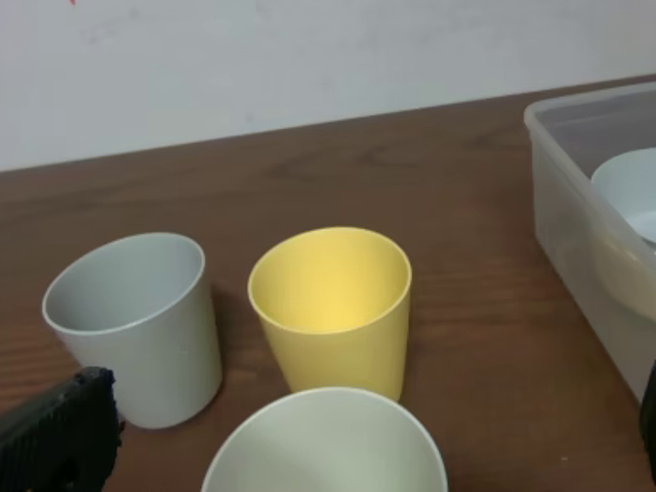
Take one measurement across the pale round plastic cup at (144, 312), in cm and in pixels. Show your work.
Real size ≈ 10.1 cm
Edge pixels: (96, 249), (211, 398)
Size in the image = √((211 - 96)² + (398 - 249)²) = 188 px
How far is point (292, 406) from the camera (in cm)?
20.2
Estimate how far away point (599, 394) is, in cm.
28.5
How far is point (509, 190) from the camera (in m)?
0.455
